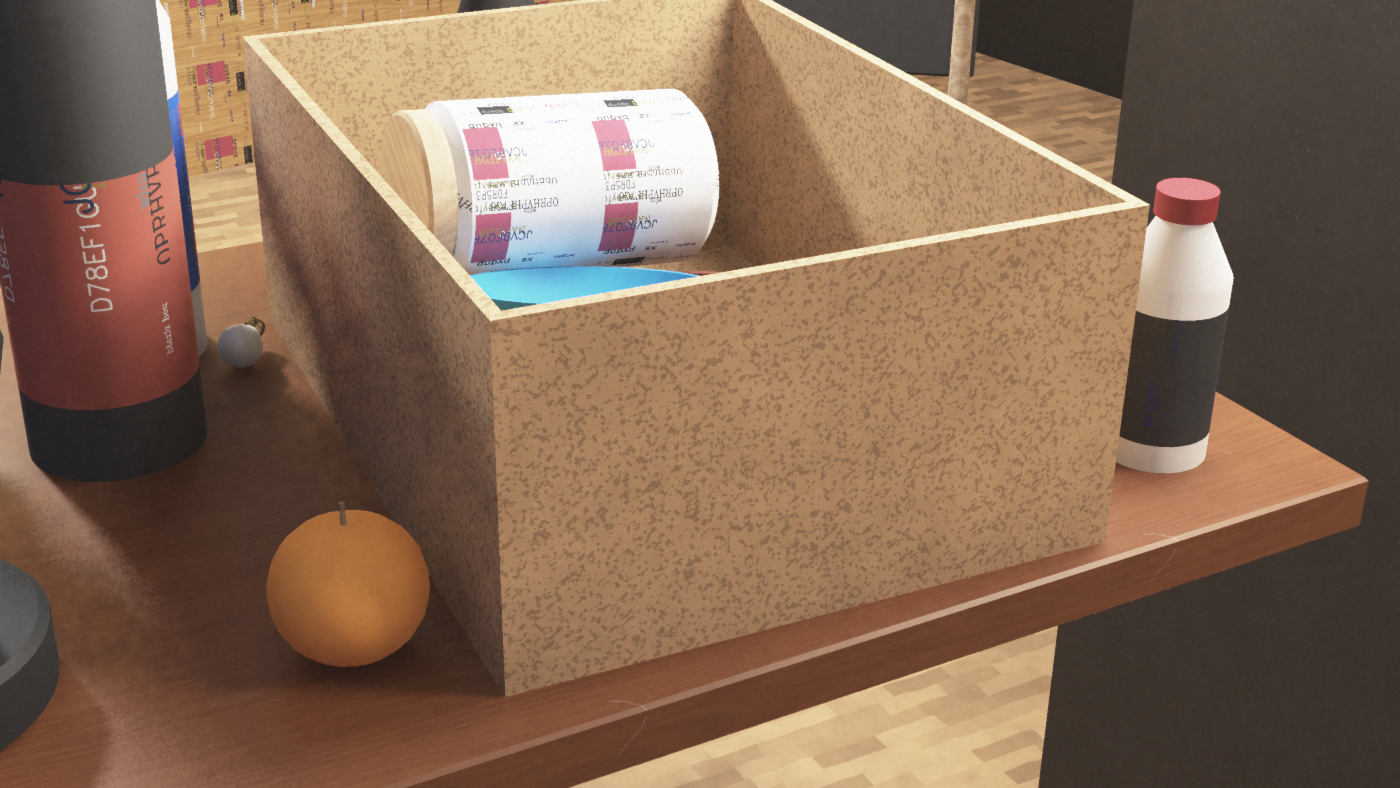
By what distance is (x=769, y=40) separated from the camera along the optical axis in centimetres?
108.8

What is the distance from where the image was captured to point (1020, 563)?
0.863 m

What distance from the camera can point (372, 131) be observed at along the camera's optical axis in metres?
1.058

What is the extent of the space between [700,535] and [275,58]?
413 millimetres

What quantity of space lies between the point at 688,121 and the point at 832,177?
0.460ft

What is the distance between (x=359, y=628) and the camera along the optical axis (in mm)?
752

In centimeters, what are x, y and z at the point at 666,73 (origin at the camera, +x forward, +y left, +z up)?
(112.3, 2.0, 19.3)

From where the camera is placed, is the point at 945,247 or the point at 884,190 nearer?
the point at 945,247

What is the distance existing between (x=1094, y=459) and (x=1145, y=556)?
0.197 ft

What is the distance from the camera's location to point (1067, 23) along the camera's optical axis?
4428mm

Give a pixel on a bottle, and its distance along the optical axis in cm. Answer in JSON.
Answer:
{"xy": [1176, 332], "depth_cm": 90.6}

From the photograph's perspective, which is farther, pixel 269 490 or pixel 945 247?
pixel 269 490

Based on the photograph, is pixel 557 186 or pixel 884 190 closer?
pixel 557 186

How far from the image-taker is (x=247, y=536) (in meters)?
0.875

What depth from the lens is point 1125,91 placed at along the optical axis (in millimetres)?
1520

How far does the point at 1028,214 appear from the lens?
878 millimetres

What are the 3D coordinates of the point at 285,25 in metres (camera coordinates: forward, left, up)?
(3.831, 0.851, 0.757)

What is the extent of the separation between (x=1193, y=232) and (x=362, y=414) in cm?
41.2
